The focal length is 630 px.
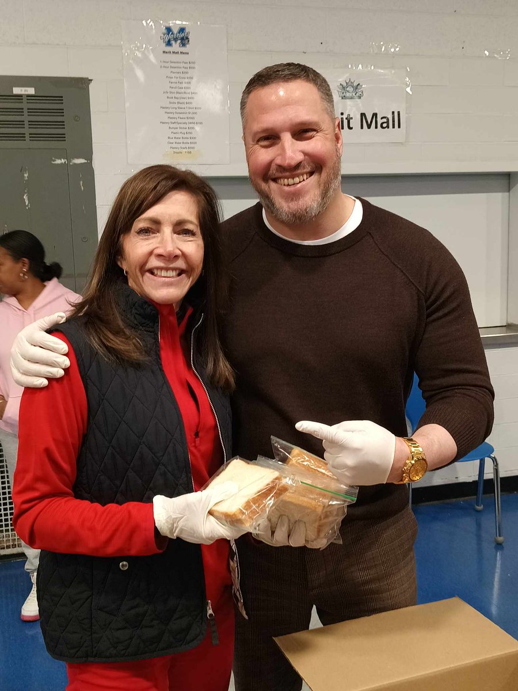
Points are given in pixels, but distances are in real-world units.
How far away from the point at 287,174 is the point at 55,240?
201 centimetres

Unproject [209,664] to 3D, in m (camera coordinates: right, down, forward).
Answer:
(-0.10, 0.67, 1.31)

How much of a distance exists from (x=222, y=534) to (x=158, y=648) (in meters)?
0.28

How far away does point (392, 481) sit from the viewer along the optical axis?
4.07 feet

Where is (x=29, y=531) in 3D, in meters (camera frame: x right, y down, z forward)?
(-0.40, 0.33, 1.10)

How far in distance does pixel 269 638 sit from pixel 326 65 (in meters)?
2.83

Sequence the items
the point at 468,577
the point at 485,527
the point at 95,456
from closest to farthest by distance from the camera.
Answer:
the point at 95,456
the point at 468,577
the point at 485,527

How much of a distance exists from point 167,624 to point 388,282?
2.79 ft

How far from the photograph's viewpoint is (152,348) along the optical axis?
4.08ft

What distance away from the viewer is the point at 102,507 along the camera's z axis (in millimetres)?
1100

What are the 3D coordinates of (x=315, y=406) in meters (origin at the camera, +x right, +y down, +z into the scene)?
(0.13, 0.14, 1.41)

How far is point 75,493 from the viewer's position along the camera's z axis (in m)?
1.16

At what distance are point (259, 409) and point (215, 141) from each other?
2.16m

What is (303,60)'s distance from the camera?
3252mm

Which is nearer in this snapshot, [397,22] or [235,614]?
[235,614]

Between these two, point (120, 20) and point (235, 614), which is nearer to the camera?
point (235, 614)

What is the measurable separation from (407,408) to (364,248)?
202cm

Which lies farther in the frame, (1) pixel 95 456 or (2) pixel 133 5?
(2) pixel 133 5

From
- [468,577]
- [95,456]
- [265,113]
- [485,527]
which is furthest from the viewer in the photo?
[485,527]

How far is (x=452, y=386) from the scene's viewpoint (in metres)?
1.40

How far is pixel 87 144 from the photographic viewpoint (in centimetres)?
309

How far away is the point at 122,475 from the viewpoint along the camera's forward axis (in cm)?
115

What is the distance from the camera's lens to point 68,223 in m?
3.12
